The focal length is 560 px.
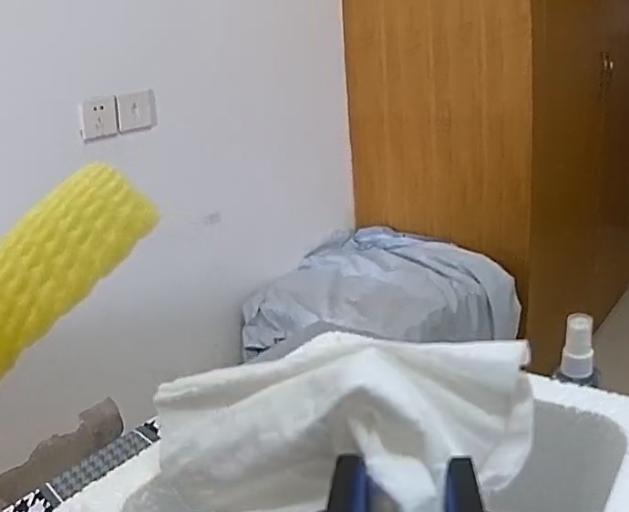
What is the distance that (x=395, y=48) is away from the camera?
1489 millimetres

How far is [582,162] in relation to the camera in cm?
162.4

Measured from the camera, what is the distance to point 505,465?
0.11 metres

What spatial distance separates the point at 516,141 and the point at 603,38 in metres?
0.75

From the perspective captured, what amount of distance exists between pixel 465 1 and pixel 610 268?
136.9 centimetres

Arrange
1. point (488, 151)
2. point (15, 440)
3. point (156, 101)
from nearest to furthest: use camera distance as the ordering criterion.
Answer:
point (15, 440) < point (156, 101) < point (488, 151)

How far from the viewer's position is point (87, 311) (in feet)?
3.77

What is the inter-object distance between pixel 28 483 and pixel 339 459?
117.1 cm

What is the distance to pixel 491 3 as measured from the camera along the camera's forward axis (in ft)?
4.12

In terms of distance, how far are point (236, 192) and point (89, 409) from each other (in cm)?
63.5

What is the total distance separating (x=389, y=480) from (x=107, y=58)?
1.19 m

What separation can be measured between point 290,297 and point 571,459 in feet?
4.04

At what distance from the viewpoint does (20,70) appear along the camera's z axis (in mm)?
958

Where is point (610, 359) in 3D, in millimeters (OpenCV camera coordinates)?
(1122, 377, 1891)

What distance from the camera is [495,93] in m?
1.33

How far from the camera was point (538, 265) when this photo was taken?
1.45 m

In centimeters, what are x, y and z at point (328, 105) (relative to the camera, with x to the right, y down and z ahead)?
(3.2, -44.0, 159.5)

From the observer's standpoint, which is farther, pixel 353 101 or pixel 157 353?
pixel 353 101

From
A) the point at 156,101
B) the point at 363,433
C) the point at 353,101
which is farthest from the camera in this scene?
the point at 353,101

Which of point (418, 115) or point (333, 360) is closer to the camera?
point (333, 360)

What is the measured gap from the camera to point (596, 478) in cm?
18.5

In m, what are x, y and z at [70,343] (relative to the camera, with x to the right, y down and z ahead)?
(-0.537, 0.173, 1.127)

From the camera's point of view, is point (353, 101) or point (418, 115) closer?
point (418, 115)
